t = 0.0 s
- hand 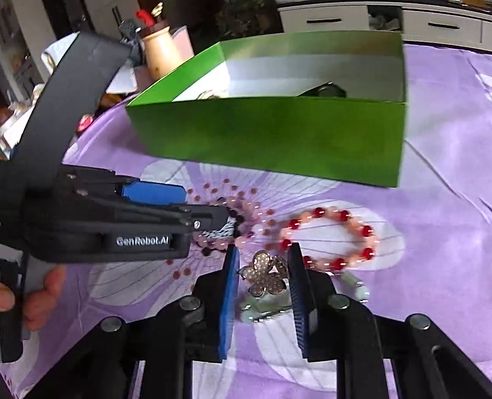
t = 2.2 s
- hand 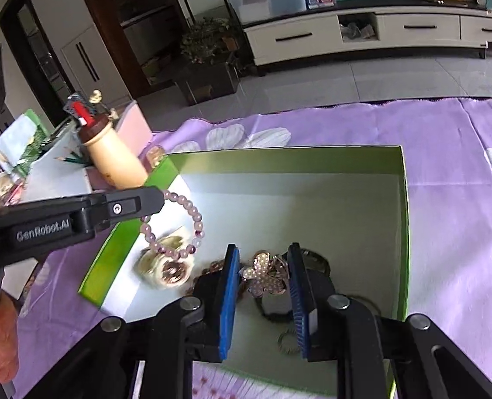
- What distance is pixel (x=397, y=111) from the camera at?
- 35.4 centimeters.
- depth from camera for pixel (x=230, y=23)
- 153.2 centimeters.
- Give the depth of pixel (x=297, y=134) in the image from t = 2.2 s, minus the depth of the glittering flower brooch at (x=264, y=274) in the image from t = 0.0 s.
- 27.2 centimeters.
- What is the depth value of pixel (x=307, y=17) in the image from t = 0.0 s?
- 144.3 centimeters.
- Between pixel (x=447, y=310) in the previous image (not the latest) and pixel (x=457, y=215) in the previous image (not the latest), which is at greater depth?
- Pixel (x=457, y=215) in the previous image (not the latest).
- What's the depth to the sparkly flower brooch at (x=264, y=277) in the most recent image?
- 12.3 centimeters.
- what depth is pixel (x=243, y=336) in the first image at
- 14.3 centimeters.
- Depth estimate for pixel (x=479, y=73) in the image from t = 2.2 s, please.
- 101.6 centimeters.
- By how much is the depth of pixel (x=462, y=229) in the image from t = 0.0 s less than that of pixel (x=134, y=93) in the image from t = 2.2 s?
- 229.6 centimeters.
